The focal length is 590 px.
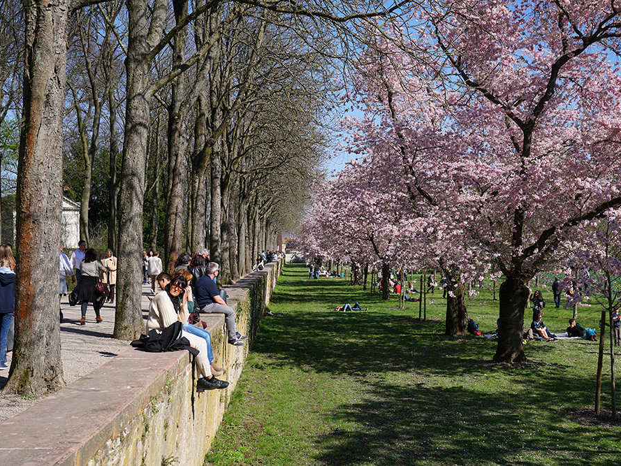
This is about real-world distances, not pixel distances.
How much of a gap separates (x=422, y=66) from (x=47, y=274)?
8.38 m

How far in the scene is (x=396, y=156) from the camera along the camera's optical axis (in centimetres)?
1736

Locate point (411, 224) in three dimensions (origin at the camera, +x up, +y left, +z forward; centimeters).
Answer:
(23, -280, 1643)

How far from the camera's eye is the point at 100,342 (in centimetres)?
975

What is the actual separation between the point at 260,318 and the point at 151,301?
14991mm

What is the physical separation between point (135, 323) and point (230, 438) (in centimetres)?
257

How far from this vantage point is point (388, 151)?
56.6ft

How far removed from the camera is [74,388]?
14.9 feet

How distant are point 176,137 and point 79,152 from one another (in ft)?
102

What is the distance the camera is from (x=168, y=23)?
760 inches

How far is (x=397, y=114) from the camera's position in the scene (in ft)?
58.5

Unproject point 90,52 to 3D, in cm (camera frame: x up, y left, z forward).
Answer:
(702, 857, 2332)

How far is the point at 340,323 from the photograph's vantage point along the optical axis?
937 inches

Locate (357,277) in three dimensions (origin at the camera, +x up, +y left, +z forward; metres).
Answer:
(-3.72, -3.90, 49.26)

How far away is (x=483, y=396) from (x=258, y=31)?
1191 centimetres

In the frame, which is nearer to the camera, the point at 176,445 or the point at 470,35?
the point at 176,445

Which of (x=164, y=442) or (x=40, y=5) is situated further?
(x=40, y=5)

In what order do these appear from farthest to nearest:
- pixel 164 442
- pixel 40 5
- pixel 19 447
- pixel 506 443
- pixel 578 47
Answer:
pixel 578 47 → pixel 506 443 → pixel 40 5 → pixel 164 442 → pixel 19 447

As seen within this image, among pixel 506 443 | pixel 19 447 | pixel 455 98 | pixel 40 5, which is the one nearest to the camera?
pixel 19 447

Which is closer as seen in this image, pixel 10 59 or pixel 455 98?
pixel 455 98

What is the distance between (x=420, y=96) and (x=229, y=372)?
10.4 meters

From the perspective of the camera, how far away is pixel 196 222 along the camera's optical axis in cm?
1706

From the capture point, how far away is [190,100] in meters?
14.1
